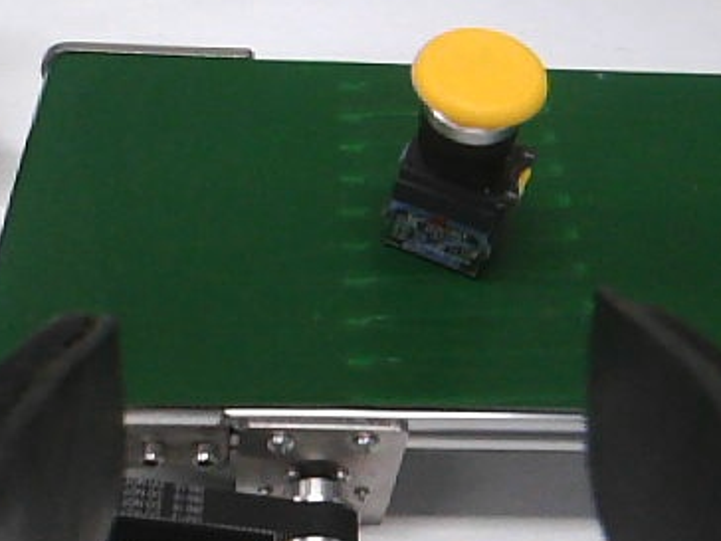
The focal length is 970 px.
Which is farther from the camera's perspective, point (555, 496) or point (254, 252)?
point (555, 496)

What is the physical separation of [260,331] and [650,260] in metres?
0.132

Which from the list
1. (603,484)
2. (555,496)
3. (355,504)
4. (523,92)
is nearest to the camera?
(603,484)

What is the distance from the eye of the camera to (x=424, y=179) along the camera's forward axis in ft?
0.954

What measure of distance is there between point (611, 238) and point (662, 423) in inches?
9.35

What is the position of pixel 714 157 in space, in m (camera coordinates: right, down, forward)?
(0.130, -0.042, 0.357)

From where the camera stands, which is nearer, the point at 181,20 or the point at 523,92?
the point at 523,92

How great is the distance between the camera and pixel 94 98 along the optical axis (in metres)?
0.353

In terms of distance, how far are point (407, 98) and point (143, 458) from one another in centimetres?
16.3

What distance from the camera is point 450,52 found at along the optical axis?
0.275 metres

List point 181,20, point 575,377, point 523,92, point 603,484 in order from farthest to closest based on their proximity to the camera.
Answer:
1. point 181,20
2. point 575,377
3. point 523,92
4. point 603,484

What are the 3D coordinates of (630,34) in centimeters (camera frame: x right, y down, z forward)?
(14.1, -12.3, 49.9)

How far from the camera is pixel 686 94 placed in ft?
1.232

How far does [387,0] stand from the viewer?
1.643ft

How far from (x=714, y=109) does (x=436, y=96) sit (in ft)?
0.512

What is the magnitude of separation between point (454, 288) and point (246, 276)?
0.219ft

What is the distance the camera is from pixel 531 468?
344 millimetres

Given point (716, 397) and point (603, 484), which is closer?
point (716, 397)

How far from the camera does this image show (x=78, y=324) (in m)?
0.107

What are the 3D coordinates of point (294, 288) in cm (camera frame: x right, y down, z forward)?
(-2.1, 0.6, 31.1)

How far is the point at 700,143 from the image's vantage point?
0.361 meters

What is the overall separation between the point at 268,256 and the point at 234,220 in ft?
0.062

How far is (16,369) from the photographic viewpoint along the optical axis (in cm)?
9.7
